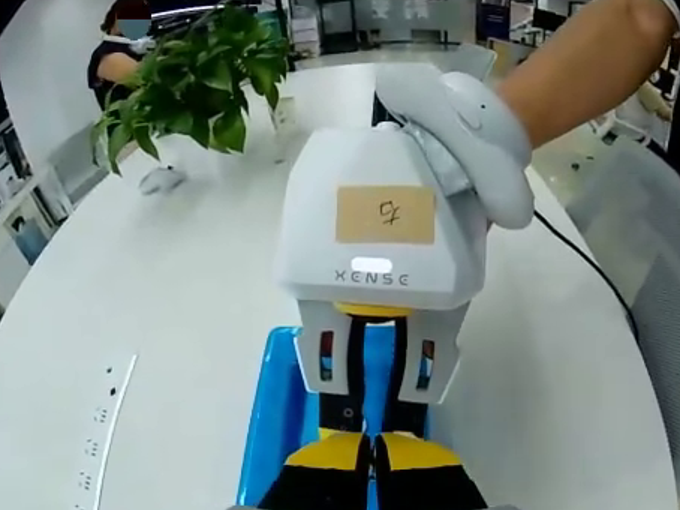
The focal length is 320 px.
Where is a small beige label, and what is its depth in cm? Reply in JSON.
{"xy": [385, 215], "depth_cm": 7.9}
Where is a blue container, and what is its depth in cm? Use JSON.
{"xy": [285, 413], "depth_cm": 24.0}
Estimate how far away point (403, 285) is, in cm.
8.0
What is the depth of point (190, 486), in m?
0.202
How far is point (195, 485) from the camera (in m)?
0.203
